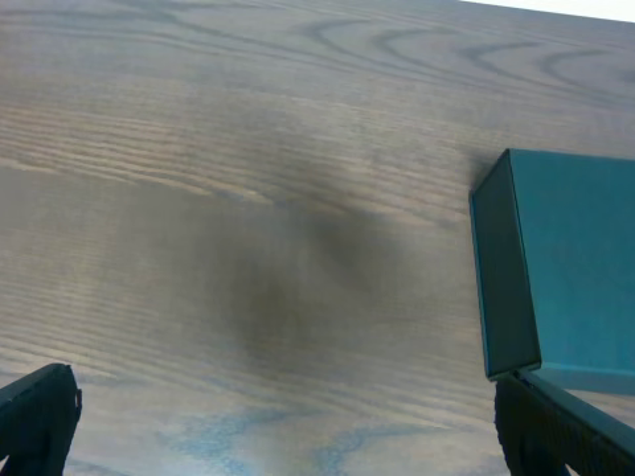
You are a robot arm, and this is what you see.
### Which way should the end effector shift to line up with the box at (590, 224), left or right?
The box? right.

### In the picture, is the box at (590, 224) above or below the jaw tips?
In the picture, the box at (590, 224) is above the jaw tips.

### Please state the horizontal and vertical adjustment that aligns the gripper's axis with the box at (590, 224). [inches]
You'd move 9.1 in to the right and 2.4 in down.

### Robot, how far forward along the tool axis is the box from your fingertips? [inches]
9.0 in.

